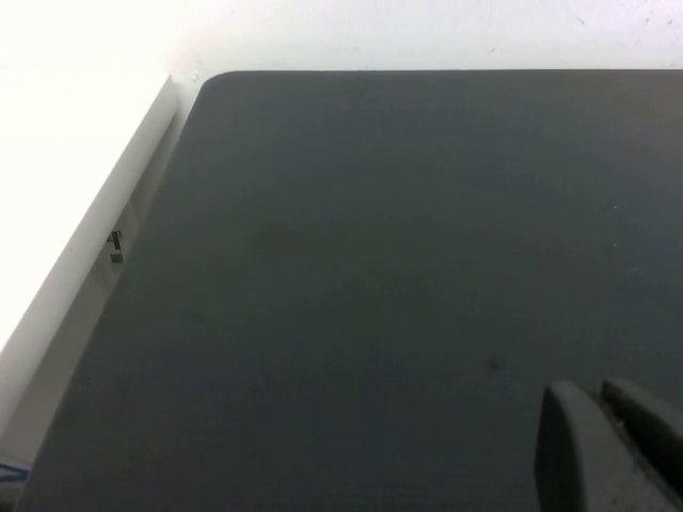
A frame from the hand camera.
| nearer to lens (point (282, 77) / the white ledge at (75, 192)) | the white ledge at (75, 192) |
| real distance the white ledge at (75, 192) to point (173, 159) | 7.6 cm |
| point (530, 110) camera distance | 54.2 cm |
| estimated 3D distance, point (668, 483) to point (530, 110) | 50.0 cm |
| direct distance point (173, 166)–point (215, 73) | 18.6 cm |
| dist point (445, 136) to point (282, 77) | 18.3 cm |
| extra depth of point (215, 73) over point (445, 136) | 12.0 cm |
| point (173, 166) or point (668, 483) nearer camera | point (668, 483) |
